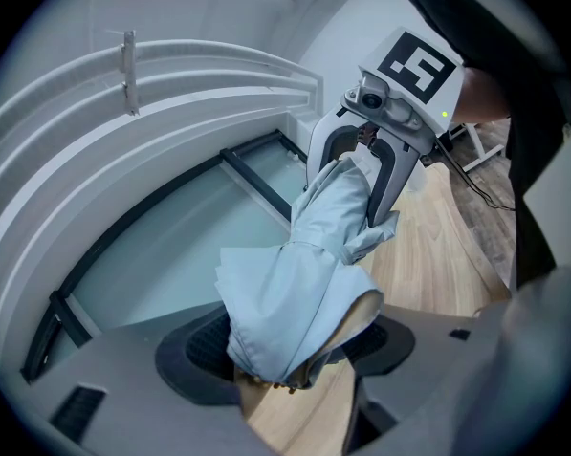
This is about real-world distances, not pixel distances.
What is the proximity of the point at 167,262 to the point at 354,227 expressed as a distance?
109.7 cm

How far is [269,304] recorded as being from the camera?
6.9 cm

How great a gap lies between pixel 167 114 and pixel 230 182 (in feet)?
2.46

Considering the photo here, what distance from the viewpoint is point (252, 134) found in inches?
54.49

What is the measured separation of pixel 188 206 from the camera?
98.4cm

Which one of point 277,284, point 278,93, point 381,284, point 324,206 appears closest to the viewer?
point 277,284

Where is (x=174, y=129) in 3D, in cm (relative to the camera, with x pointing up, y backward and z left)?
(70.0, -74.8, 79.0)

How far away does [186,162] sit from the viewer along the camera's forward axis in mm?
912

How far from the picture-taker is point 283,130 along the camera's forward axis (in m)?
1.73

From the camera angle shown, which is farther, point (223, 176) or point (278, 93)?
point (278, 93)

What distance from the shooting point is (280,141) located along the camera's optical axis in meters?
1.79

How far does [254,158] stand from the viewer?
4.822 feet

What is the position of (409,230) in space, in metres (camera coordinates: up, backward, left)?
(-0.012, -0.407, -0.425)

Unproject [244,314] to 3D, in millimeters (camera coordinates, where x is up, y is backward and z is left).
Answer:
(-43, -64, 20)

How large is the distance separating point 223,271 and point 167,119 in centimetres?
120.8

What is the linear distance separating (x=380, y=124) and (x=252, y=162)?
1.50 metres

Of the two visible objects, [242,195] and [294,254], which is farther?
[242,195]

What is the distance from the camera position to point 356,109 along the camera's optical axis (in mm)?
117

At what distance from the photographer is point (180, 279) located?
796 mm

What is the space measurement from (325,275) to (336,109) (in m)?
0.17

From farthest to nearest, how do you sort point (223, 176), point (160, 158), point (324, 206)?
1. point (223, 176)
2. point (160, 158)
3. point (324, 206)

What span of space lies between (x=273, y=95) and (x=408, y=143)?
77.88 inches
